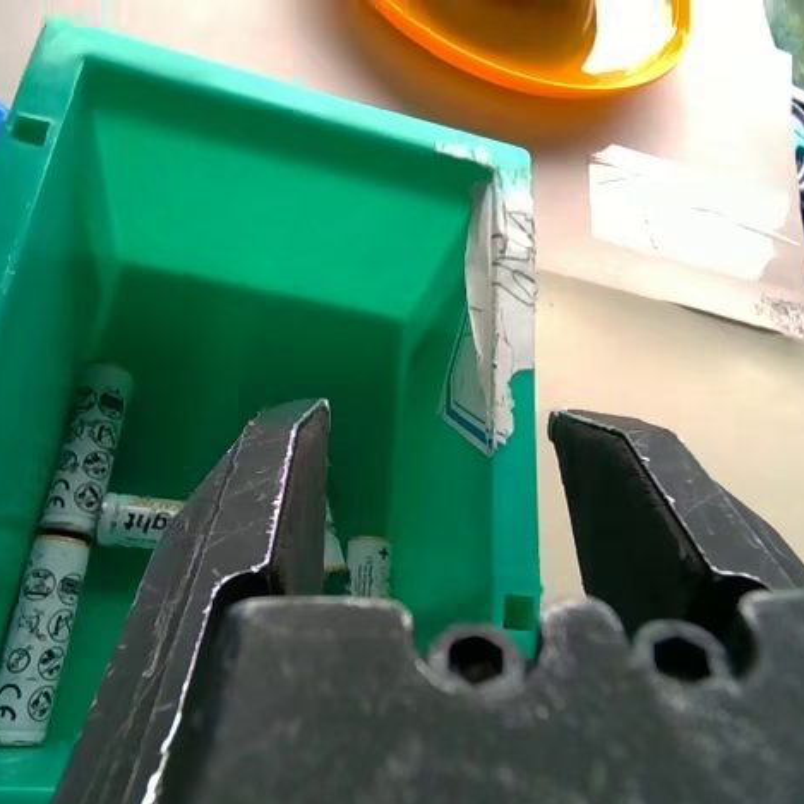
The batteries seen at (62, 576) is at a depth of 15.7 centimeters.
